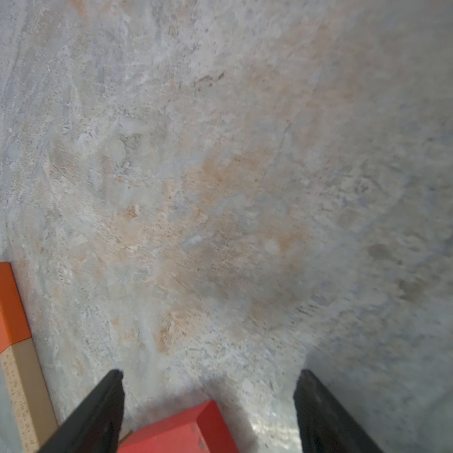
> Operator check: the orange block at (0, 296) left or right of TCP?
Should be left.
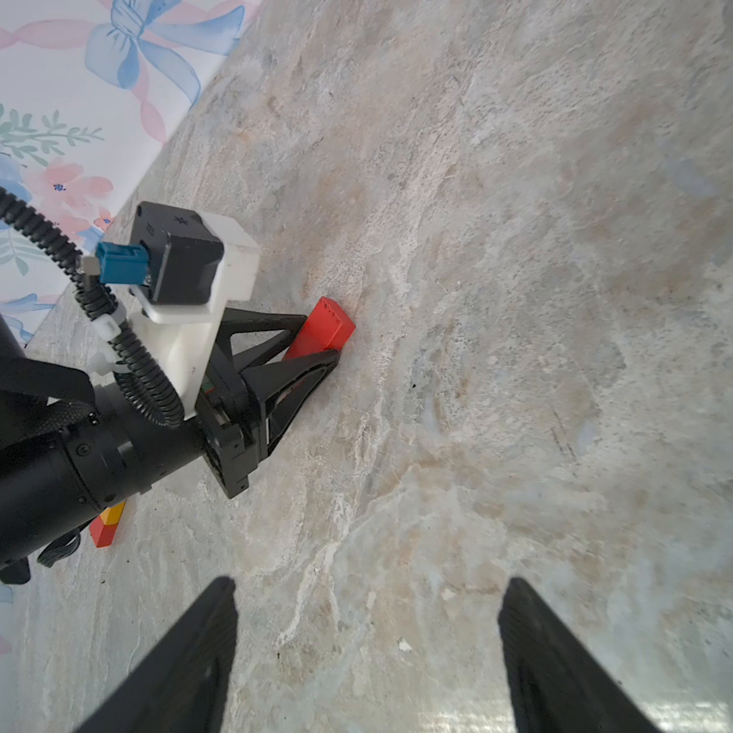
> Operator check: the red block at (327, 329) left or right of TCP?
Should be left.
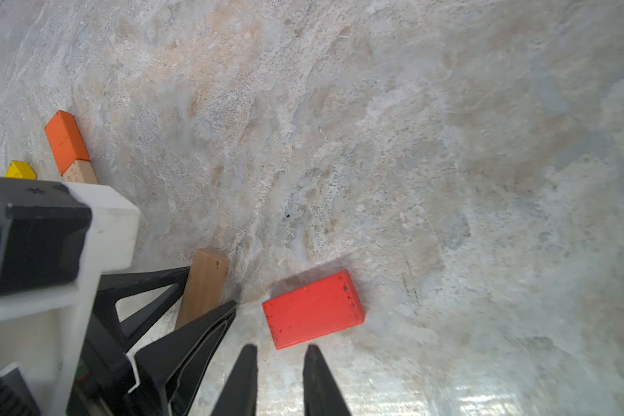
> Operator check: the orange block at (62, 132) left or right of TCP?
Should be left.
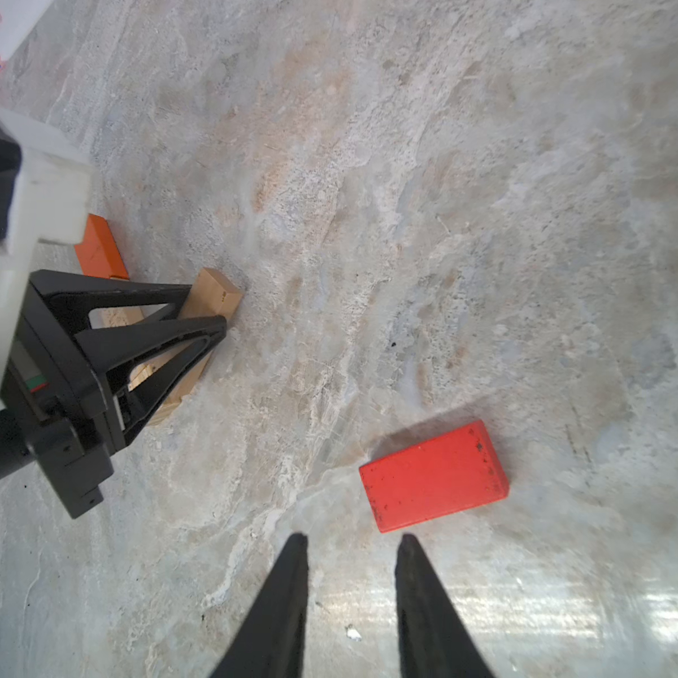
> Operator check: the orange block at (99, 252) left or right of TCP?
Should be left.
